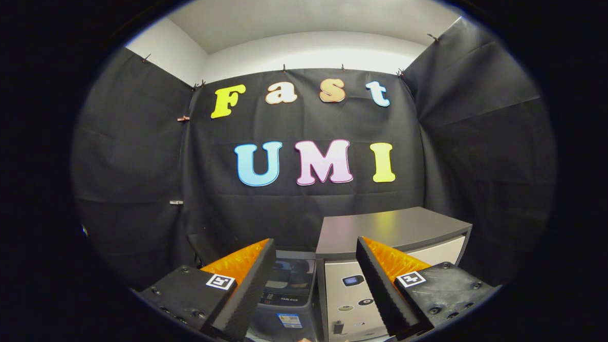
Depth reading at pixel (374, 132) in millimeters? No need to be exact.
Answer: 1055 mm
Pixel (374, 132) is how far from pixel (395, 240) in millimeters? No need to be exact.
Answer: 944 mm
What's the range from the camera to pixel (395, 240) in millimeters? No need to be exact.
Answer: 292 mm
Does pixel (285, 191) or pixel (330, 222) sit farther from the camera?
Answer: pixel (285, 191)
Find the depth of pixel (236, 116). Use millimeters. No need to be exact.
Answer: 1113 mm
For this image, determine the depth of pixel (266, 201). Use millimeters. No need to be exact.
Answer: 1023 mm
